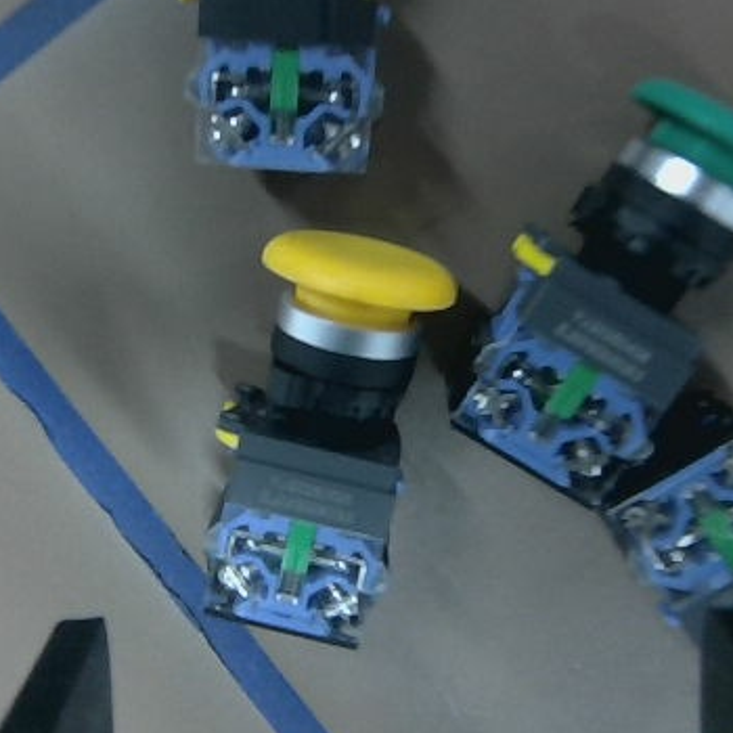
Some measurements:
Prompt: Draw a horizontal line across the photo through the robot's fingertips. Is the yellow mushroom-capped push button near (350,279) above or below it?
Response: above

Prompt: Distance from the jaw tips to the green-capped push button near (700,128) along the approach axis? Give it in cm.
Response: 2.2 cm

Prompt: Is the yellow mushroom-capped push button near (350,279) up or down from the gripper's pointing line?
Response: up

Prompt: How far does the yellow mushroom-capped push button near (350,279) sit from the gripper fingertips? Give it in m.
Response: 0.062 m

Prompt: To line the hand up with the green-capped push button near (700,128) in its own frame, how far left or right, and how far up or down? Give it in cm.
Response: 5.5 cm to the right and 8.4 cm up

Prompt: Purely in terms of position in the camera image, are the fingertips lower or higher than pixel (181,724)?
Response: higher

